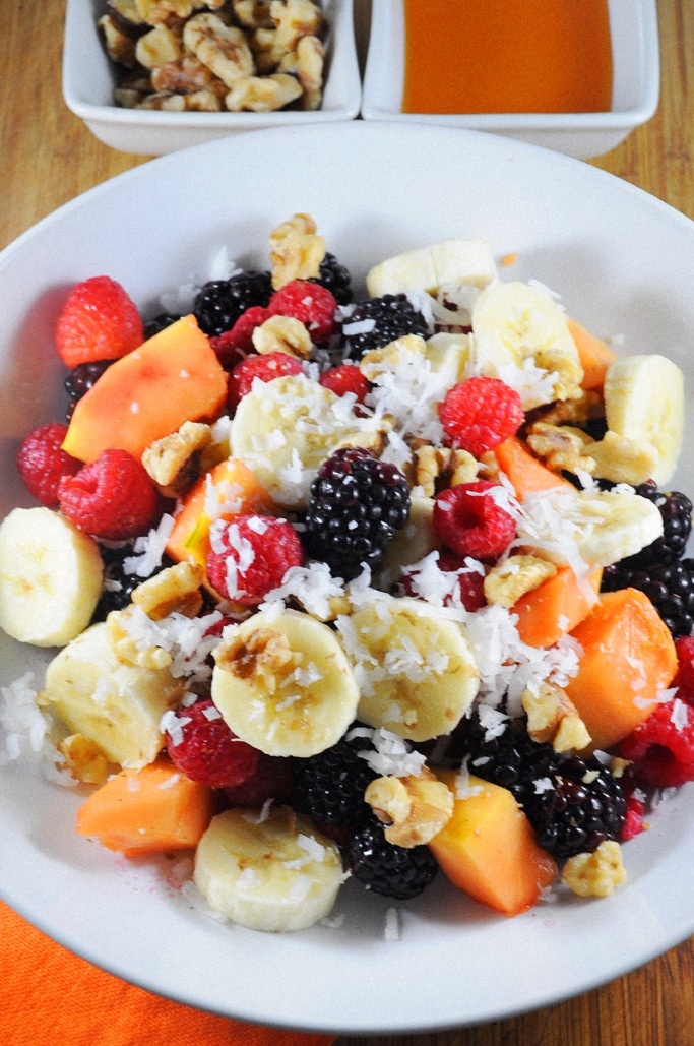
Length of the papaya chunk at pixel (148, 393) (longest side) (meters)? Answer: 0.040 m
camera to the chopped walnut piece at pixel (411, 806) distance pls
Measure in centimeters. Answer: 27.8 cm
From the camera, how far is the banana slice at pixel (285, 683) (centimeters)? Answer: 28.3 cm
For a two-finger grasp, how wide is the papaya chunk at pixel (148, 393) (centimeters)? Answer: 2.0 cm
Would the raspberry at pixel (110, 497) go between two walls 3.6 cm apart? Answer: Yes
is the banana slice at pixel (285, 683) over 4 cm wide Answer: No
